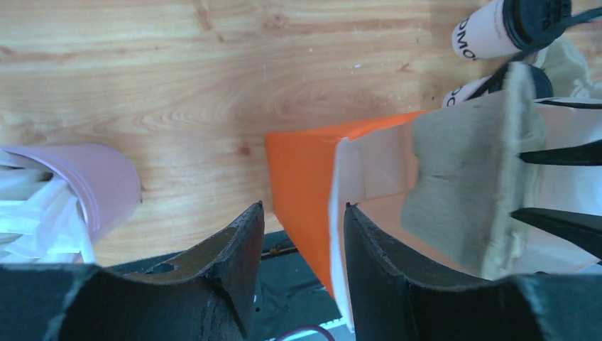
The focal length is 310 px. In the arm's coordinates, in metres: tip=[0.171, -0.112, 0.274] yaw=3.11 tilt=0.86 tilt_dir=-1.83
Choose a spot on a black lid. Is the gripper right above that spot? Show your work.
Black lid: pixel (536, 17)
Spot straight below the gripper: (252, 174)
Offset right in the image ≈ 0.322 m
Offset up in the image ≈ 0.194 m
Image right, in the arm's axes = (cos(yaw), sin(yaw)) = (cos(3.11), sin(3.11)) = (-1.000, 0.032)
Image up, in the arm's axes = (-sin(yaw), cos(yaw)) = (-0.032, -1.000)
Move = offset right × image right + offset up × image up = 0.322 × (-1.000, 0.032) + 0.194 × (-0.032, -1.000) = (-0.328, -0.184) m
Goal = tip + move = (0.171, -0.112) + (-0.328, -0.184) = (-0.157, -0.296) m
Distance to move = √((-0.328)² + (-0.184)²) = 0.376 m
Lined up (within 0.02 m)? 0.376 ≥ 0.02, so no
